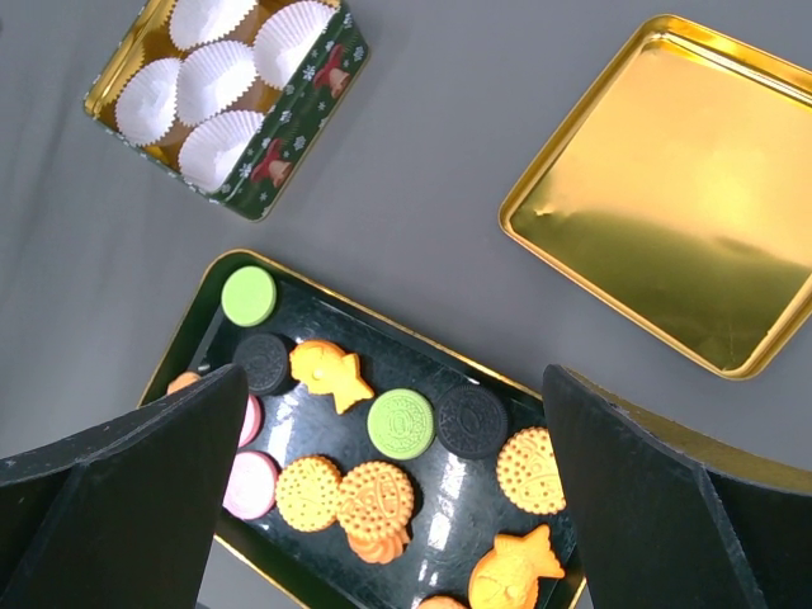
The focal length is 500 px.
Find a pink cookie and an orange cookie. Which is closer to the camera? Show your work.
Pink cookie: pixel (249, 500), depth ≈ 33.8 cm
Orange cookie: pixel (528, 478), depth ≈ 28.7 cm
Comparison: 28.7 < 33.8
Answer: orange cookie
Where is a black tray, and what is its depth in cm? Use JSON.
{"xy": [461, 508], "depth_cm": 30.6}
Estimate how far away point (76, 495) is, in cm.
7.1
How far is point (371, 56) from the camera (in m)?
0.39
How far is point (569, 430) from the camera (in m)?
0.13
